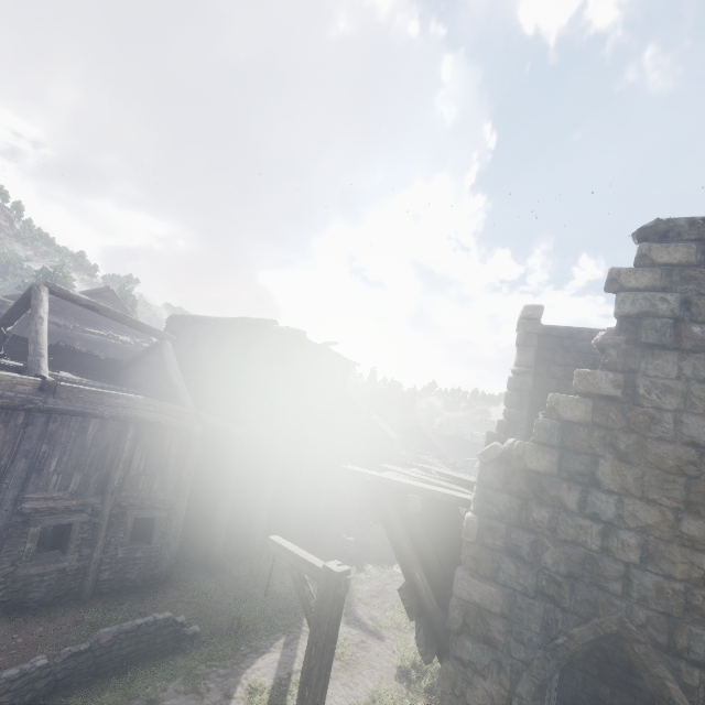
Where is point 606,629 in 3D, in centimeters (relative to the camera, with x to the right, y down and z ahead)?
(322, 352, 448)

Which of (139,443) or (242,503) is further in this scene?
(242,503)

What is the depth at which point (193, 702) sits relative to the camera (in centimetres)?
775

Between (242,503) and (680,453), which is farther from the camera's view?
(242,503)

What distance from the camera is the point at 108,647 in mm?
8117

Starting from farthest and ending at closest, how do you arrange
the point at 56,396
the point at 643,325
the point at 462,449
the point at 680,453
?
the point at 462,449 > the point at 56,396 > the point at 643,325 > the point at 680,453

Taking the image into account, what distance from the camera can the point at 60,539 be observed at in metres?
11.9

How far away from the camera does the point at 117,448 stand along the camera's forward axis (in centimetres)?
1100

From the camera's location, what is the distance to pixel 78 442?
10172mm

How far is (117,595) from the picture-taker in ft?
35.7

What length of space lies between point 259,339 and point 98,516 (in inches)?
345

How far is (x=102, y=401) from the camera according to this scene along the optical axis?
10609 millimetres

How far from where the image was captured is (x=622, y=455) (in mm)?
4836

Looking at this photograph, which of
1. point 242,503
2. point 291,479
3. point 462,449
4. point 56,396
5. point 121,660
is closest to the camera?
point 121,660

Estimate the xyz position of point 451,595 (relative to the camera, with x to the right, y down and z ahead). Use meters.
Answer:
(1.85, 4.55, 6.60)

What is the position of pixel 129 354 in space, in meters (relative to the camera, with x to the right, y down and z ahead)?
(-17.94, 0.13, 28.34)

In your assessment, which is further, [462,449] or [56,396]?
[462,449]

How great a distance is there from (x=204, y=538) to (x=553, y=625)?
1602cm

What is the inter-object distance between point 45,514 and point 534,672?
1189 cm

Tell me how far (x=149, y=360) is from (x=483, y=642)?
1638cm

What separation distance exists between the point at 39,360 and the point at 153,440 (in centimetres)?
396

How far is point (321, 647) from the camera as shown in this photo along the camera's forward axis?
4574 millimetres

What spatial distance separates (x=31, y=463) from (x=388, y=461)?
2226 cm
